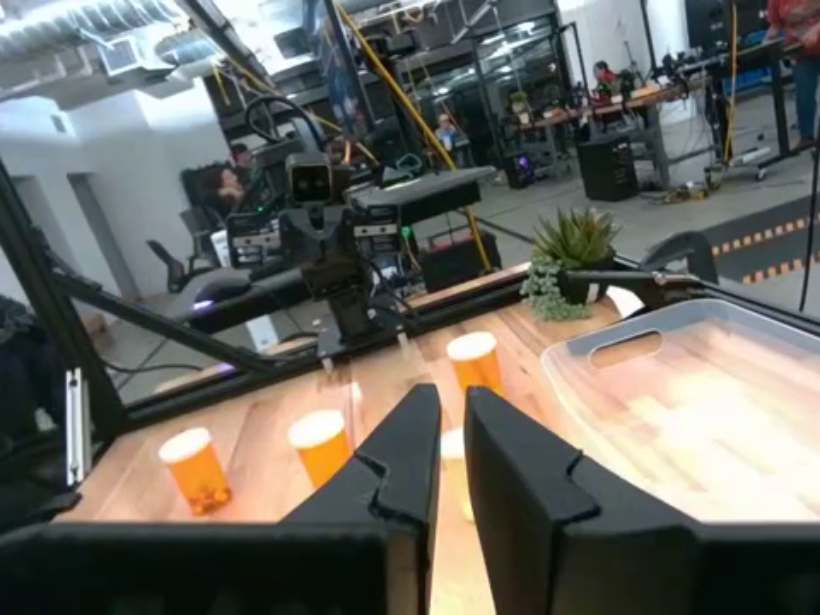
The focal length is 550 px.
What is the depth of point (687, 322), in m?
0.550
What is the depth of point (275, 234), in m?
0.596
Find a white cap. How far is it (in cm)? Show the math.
Location: (190, 441)
Endpoints: (160, 457), (208, 433)
Size in pixels = sqrt((208 - 160)**2 + (457 - 433)**2) = 54 px
True size ~ 4.6 cm
Distance from the camera = focal length * true size / size in pixels = 550 * 4.6 / 54 = 46.9 cm
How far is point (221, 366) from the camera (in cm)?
85.4
